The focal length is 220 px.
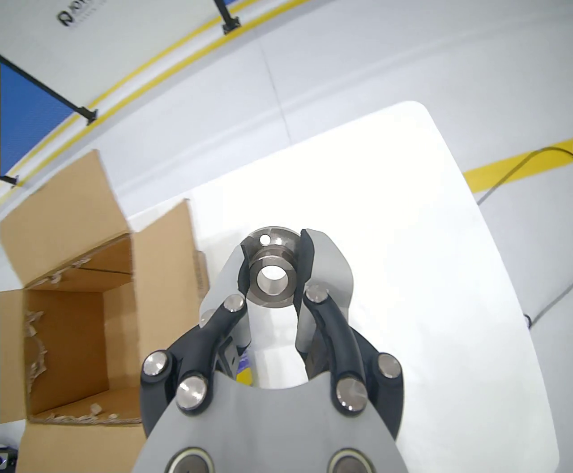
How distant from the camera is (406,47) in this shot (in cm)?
99.6

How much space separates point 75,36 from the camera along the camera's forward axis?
1.230 meters

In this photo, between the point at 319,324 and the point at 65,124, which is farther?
the point at 65,124

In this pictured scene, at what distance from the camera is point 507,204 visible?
726 mm

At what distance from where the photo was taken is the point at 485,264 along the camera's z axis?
0.291 metres

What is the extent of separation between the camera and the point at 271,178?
1.386ft

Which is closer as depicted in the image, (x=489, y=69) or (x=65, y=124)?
(x=489, y=69)

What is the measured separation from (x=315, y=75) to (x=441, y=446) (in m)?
1.413

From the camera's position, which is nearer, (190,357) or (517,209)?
(190,357)

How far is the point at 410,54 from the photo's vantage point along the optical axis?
980mm

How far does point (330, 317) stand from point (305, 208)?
1.048 ft

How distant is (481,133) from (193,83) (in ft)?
5.500

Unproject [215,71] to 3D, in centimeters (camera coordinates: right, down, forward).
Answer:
(-46.7, -107.5, 140.9)

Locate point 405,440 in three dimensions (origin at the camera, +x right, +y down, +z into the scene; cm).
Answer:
(16.4, 28.3, 27.5)

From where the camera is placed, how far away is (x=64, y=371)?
369 mm

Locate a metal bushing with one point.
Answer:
[271,278]

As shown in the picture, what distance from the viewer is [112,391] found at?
0.408 meters

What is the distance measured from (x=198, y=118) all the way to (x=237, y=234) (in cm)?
122.0
